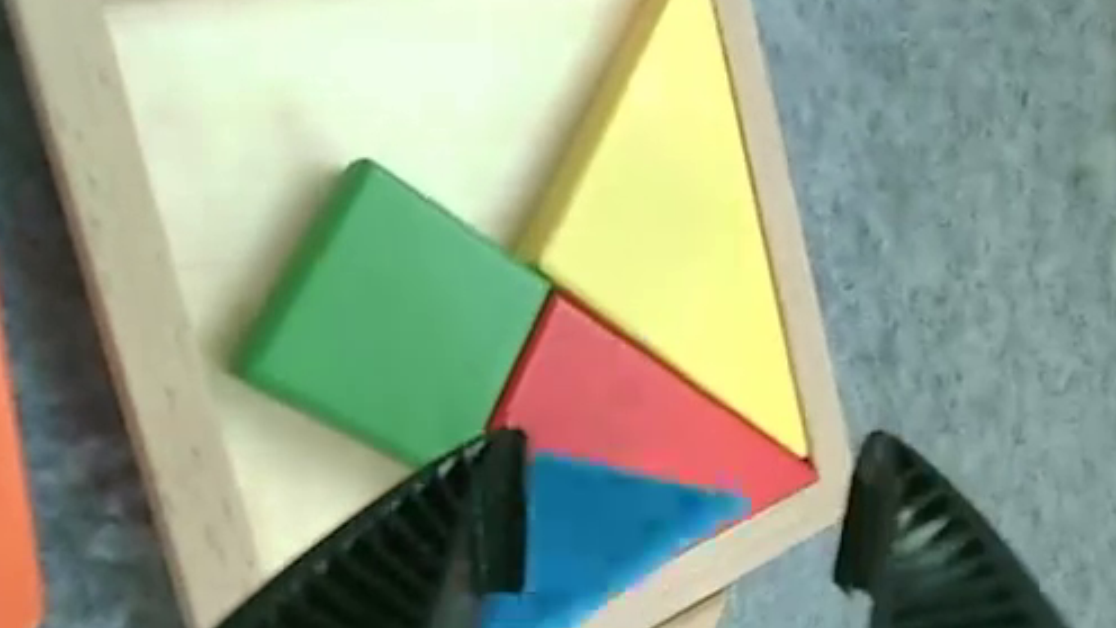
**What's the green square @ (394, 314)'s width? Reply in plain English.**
The green square @ (394, 314) has a width of 3.6cm.

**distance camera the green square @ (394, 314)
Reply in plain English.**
The camera is separated from the green square @ (394, 314) by 14.3cm.

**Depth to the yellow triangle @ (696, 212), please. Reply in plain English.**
The depth of the yellow triangle @ (696, 212) is 17.8cm.

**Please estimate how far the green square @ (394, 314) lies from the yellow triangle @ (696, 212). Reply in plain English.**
The estimated distance from the yellow triangle @ (696, 212) to the green square @ (394, 314) is 6.0cm.

